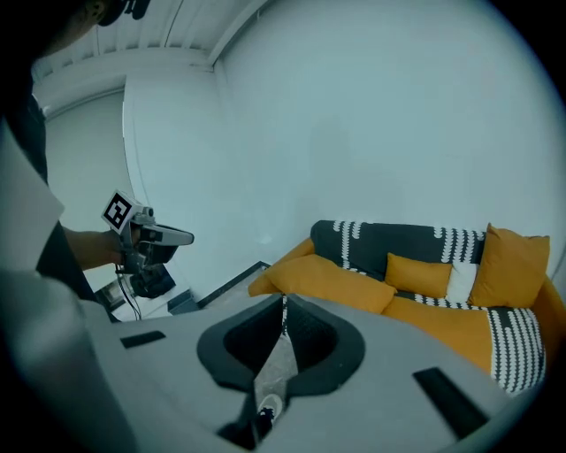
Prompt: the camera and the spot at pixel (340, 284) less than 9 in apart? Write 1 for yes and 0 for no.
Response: 0

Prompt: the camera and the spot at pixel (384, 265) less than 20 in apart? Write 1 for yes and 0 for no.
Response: 0

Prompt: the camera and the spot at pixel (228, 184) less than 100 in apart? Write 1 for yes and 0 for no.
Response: 1

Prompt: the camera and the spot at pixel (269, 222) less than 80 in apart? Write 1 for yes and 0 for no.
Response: 1

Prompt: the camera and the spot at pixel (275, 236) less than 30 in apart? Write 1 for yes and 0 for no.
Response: 0

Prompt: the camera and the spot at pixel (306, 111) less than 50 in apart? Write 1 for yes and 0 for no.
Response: 1

